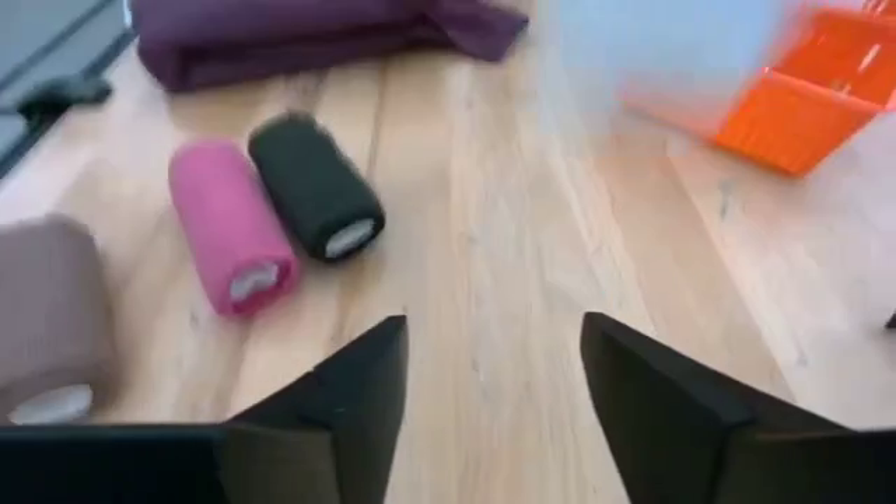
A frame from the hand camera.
- Suppose the camera faces due south. Is the pink roll near 244,258 on the west or east side of the tan roll near 58,361?
A) west
B) east
- A) west
- Nudge the tan roll near 58,361 a little rightward in the picture: are the black roll near 328,207 and the tan roll near 58,361 then further apart or closer together?
A) closer together
B) further apart
- A) closer together
- Measuring sideways from the pink roll near 244,258, which edge of the frame, left or right, could a ruler reach in the shortest distance?
A) left
B) right
- A) left
- If the gripper ignored the item closer to the image's bottom edge, which of the tan roll near 58,361 or the pink roll near 244,258 would it pick?
A) the pink roll
B) the tan roll
- A) the pink roll
